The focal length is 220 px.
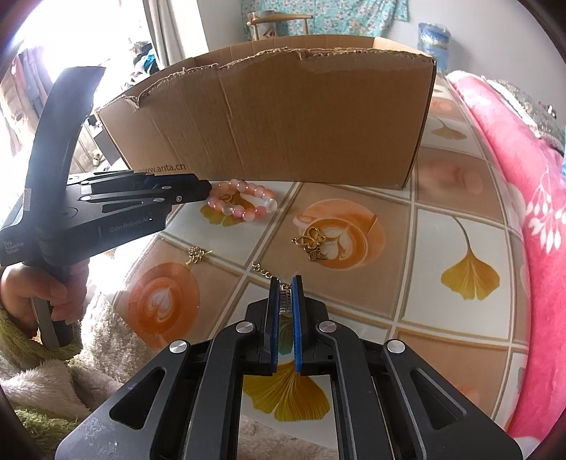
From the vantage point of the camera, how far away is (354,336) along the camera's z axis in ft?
0.245

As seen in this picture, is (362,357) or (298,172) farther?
(298,172)

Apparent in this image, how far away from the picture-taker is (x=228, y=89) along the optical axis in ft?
0.343

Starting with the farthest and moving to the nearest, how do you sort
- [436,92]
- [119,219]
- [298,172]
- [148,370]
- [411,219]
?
[436,92]
[298,172]
[411,219]
[119,219]
[148,370]

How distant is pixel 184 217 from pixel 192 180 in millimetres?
32

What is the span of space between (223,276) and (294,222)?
0.061 meters

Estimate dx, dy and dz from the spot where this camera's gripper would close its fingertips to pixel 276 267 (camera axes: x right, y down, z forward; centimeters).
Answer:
(-0.9, -1.4, 0.4)

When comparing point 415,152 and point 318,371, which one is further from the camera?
point 415,152

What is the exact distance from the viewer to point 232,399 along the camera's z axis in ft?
0.156

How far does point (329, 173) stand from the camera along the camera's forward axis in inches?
6.19

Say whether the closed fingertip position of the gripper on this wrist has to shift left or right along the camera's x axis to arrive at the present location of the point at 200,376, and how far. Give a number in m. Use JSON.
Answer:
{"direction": "left", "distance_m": 0.034}

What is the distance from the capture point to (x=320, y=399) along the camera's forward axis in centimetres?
8.4

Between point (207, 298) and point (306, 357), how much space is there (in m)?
0.080

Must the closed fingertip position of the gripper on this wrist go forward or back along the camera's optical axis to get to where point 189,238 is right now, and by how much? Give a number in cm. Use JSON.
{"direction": "forward", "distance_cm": 2.5}

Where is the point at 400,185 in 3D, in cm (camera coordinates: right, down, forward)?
(8.8, -3.7, 15.3)

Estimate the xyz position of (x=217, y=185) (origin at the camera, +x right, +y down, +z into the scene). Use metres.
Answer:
(-0.061, -0.040, 0.175)

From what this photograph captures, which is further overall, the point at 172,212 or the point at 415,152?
the point at 172,212

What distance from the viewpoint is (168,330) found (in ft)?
0.368

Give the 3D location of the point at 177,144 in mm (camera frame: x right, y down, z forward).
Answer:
(-94, -74, 154)

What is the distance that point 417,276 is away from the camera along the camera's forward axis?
0.115 m

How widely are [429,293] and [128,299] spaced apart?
0.683ft

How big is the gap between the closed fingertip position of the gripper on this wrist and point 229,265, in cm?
4.3

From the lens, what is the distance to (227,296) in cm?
12.5

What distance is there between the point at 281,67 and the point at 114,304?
19.7 cm

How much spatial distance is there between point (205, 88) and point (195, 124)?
0.110ft

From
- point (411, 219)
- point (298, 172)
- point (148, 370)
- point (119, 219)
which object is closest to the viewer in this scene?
point (148, 370)

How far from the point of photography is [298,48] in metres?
0.224
